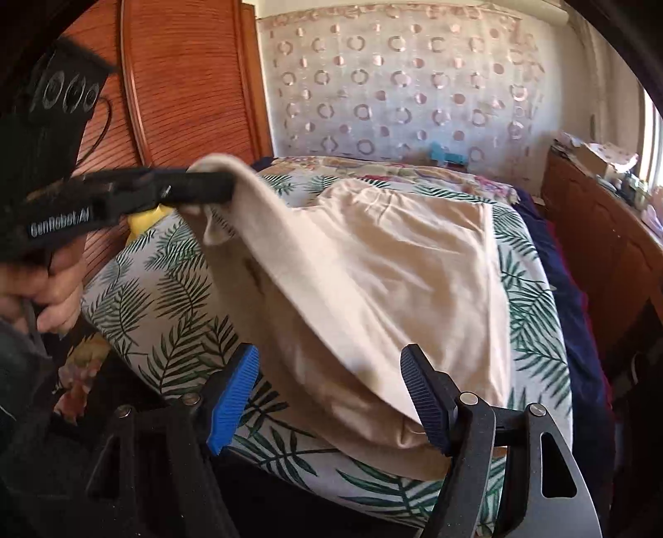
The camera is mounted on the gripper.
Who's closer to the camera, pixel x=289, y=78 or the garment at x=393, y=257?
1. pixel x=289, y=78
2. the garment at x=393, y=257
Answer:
2.
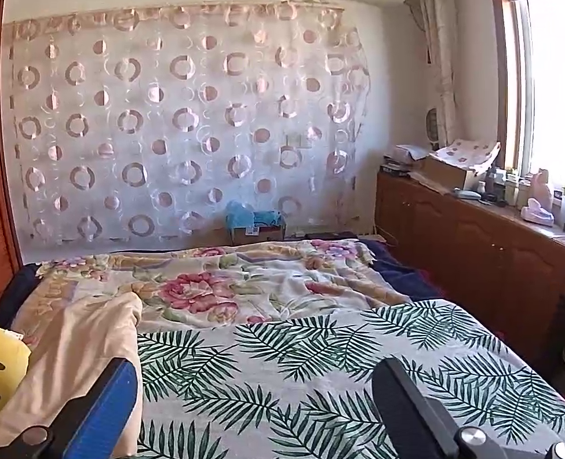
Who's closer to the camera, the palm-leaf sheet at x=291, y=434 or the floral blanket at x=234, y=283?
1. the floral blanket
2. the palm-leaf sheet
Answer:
2.
